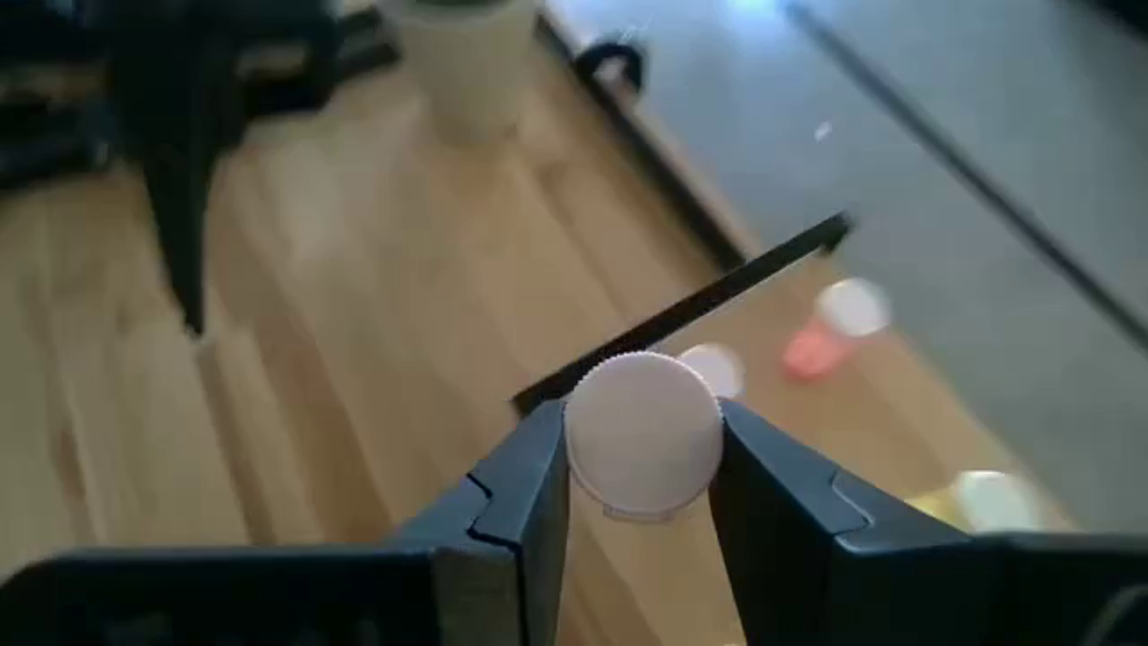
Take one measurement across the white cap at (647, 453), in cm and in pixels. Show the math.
True span ≈ 2.6 cm
Opposite edges: (635, 354), (655, 517)
Apparent span = √((655 − 635)² + (517 − 354)²) = 164 px
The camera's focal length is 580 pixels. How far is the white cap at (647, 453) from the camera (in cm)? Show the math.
Depth = focal length × true span ÷ apparent span = 580 × 2.6 ÷ 164 = 9.2 cm
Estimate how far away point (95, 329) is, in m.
0.450
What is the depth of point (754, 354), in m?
0.309
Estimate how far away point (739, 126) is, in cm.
171.1
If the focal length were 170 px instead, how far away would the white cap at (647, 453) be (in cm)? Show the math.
Depth = focal length × true span ÷ apparent span = 170 × 2.6 ÷ 164 = 2.7 cm
